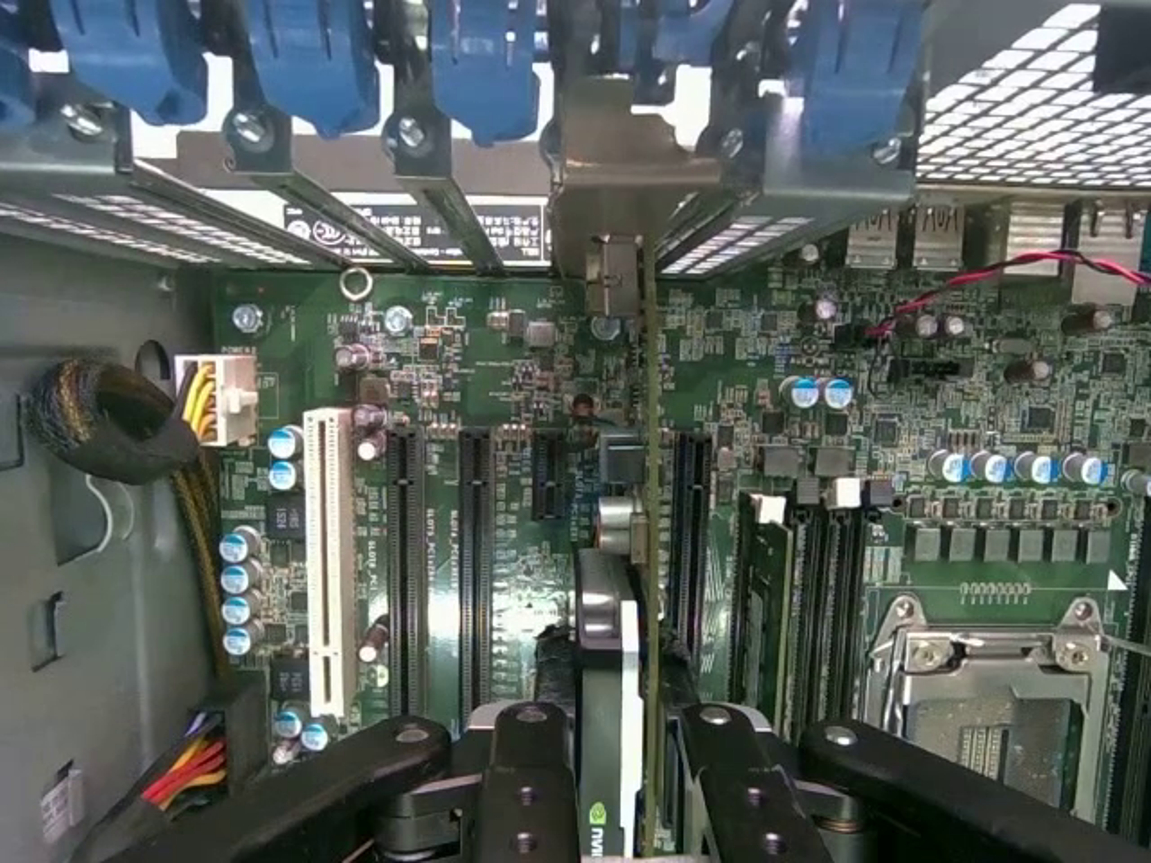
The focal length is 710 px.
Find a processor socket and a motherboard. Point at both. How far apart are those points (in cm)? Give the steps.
Processor socket: at (1009, 702), depth ~ 21.5 cm
Motherboard: at (901, 516), depth ~ 20.9 cm
Offset in the image plane ~ 6.8 cm
Depth offset = 21.5 - 20.9 = 0.6 cm
Total distance = sqrt(offset in the image plane**2 + depth offset**2) = sqrt(6.8**2 + 0.6**2) = 6.8 cm
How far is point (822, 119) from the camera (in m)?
0.083
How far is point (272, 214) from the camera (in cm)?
15.0
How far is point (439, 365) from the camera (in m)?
0.201
